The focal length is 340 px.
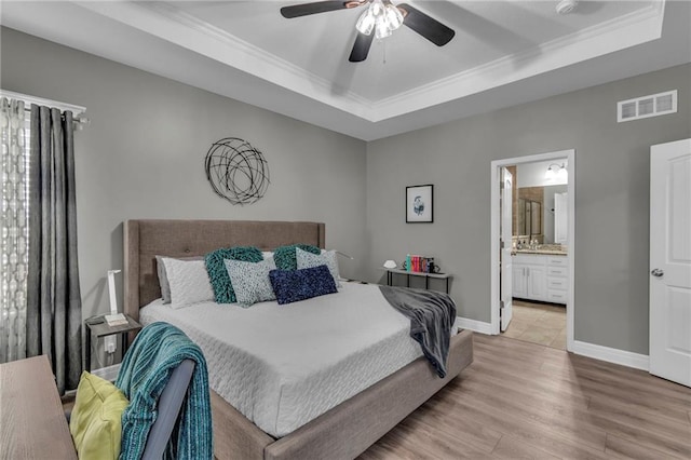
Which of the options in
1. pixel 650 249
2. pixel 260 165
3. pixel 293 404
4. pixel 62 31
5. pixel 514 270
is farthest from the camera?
pixel 514 270

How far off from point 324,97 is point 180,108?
148 centimetres

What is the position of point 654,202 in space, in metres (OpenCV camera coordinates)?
(2.68, -0.24, 2.92)

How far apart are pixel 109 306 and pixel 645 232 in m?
4.78

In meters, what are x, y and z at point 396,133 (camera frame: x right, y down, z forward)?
(0.75, -1.41, 4.92)

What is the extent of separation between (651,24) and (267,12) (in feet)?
9.59

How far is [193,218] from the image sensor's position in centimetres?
335

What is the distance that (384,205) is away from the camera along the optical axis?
16.9 feet

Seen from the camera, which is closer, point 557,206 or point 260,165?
point 260,165

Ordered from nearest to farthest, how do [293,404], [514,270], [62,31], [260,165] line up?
1. [293,404]
2. [62,31]
3. [260,165]
4. [514,270]

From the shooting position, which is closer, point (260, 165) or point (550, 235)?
point (260, 165)

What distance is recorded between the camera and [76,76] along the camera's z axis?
2.67m

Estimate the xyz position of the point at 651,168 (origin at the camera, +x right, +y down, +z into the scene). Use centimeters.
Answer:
(268, -53, 294)

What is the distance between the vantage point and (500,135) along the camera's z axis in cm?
397

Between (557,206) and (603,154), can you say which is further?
(557,206)

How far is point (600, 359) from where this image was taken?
130 inches

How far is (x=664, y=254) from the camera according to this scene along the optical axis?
9.42ft

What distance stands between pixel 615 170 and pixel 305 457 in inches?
143

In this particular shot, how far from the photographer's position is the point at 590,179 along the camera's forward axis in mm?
3373

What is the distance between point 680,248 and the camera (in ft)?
9.11

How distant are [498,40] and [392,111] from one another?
4.95 ft

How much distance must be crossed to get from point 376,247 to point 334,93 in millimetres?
2380

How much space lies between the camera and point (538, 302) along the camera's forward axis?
18.8 feet
